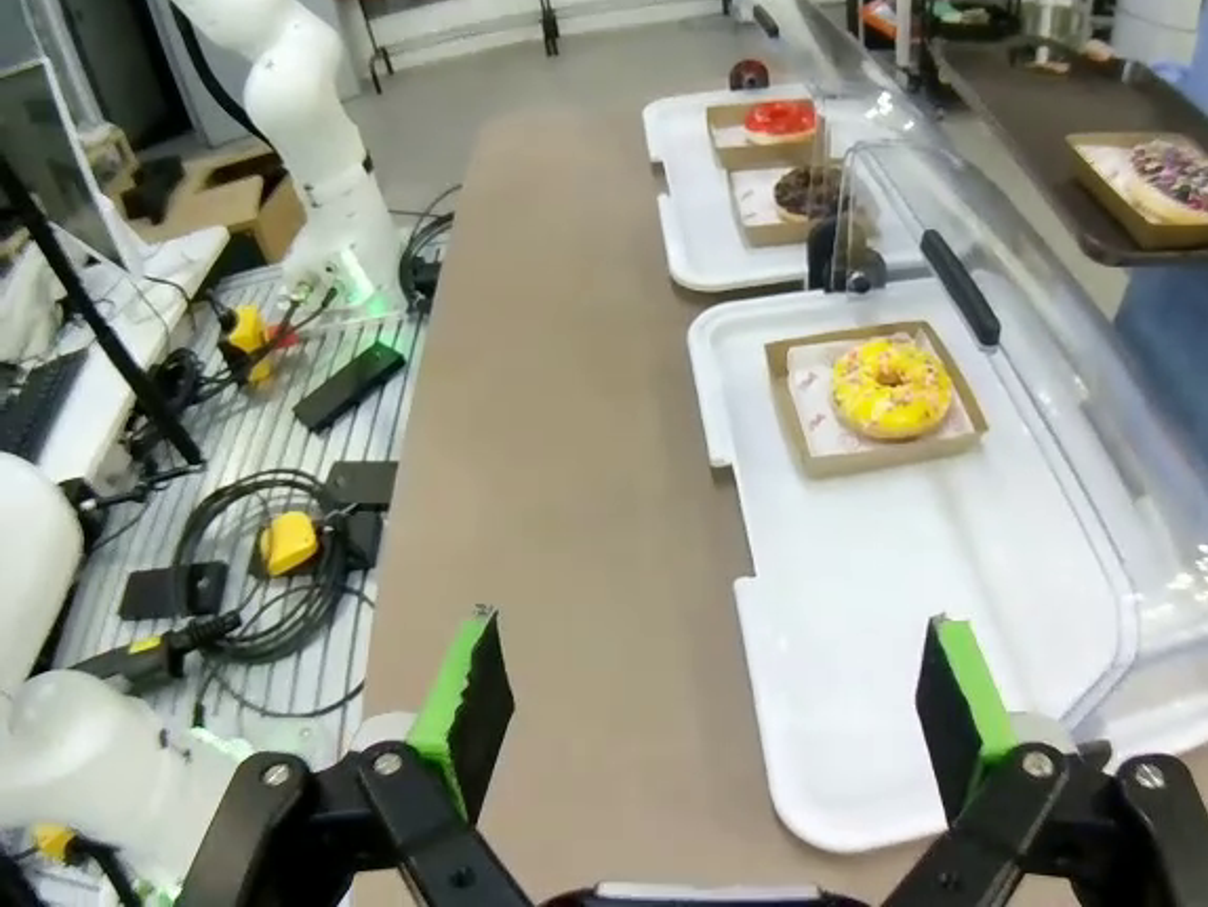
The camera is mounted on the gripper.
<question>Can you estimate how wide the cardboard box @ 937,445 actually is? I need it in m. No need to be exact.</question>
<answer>about 0.15 meters</answer>
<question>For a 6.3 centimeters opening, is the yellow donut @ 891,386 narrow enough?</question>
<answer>no</answer>
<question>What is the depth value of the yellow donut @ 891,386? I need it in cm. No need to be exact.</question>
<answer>about 59 centimeters</answer>
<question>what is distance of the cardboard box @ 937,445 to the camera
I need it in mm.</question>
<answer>about 536 millimeters</answer>
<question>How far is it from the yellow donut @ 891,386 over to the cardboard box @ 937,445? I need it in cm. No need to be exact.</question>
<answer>about 7 centimeters</answer>
